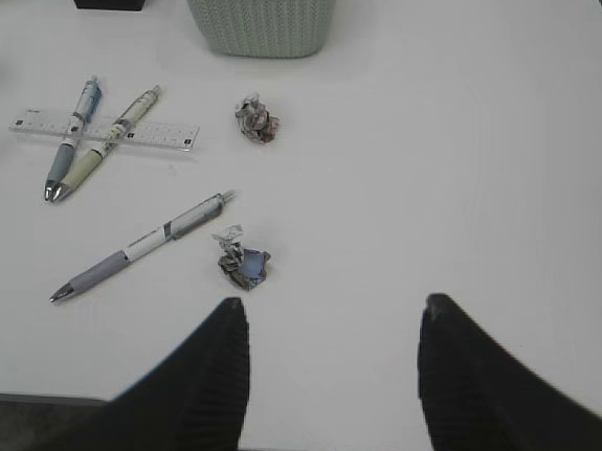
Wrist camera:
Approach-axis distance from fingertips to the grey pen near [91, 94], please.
38.3 centimetres
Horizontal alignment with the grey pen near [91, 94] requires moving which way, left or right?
Left
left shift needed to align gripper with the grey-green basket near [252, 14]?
Yes
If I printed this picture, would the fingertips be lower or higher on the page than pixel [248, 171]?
Lower
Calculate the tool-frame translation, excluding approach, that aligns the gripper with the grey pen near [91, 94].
Left 21.5 centimetres, down 3.4 centimetres
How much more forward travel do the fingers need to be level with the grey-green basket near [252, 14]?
40.7 centimetres
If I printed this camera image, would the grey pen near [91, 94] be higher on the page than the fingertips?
Yes
